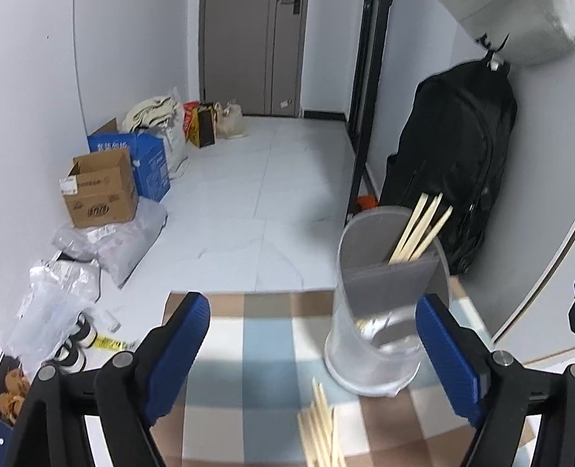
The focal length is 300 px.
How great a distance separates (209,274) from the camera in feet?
3.282

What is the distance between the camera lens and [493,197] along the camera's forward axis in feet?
1.362

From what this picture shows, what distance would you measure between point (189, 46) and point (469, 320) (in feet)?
8.266

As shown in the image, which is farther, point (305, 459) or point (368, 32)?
point (368, 32)

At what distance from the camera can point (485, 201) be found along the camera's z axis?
414mm

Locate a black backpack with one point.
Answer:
(456, 162)

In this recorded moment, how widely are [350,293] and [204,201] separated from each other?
3.922ft

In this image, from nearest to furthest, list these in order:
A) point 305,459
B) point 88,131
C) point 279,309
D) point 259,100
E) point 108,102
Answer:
point 305,459 < point 279,309 < point 88,131 < point 108,102 < point 259,100

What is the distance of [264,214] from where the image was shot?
1290mm

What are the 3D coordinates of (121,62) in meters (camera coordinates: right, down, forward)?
(-0.867, -0.848, 1.161)

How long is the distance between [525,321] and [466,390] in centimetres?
51.1

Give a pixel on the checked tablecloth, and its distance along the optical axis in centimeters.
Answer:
(253, 355), 33.6 centimeters

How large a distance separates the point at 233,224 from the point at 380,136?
771 millimetres

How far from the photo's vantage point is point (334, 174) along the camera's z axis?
5.243 feet

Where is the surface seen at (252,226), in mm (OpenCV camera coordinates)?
(-146, -30, 1224)

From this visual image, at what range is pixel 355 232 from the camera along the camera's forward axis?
262 millimetres

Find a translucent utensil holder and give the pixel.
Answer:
(384, 317)

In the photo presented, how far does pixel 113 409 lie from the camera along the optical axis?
0.171 ft

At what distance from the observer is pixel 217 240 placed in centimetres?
114.2

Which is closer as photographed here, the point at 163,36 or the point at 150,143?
the point at 150,143
